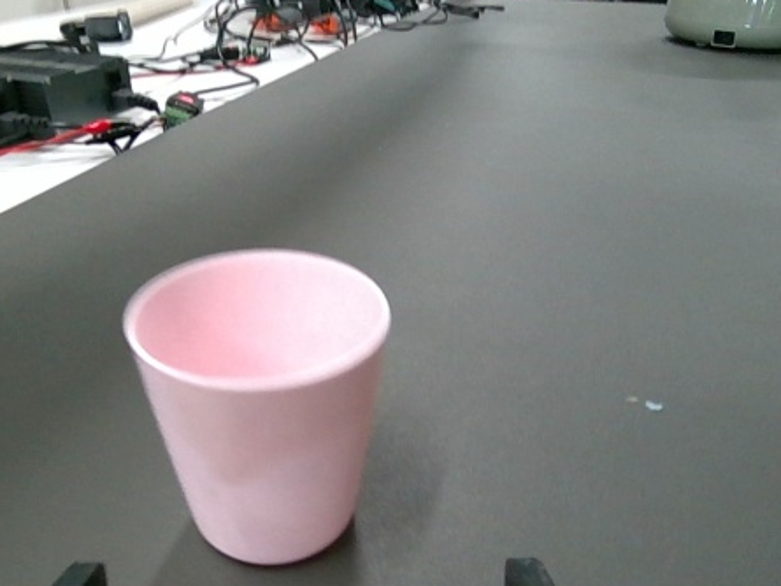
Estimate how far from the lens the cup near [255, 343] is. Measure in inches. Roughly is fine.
9

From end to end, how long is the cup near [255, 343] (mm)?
100

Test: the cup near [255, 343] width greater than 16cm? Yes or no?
No

